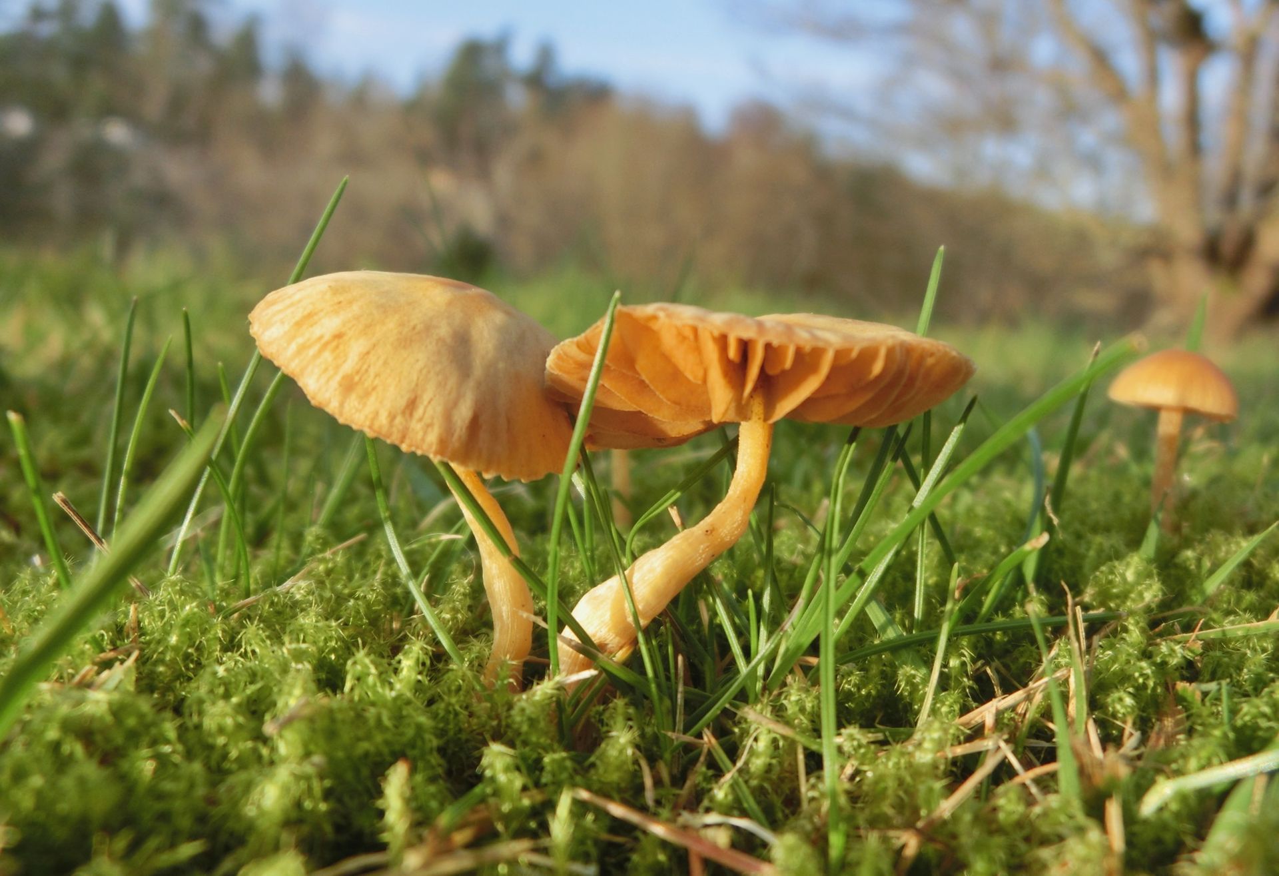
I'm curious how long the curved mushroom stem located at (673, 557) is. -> 24 mm
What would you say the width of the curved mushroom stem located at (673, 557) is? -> 3 mm
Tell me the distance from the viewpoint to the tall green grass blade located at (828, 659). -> 59 mm
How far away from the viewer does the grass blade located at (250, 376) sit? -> 77 mm
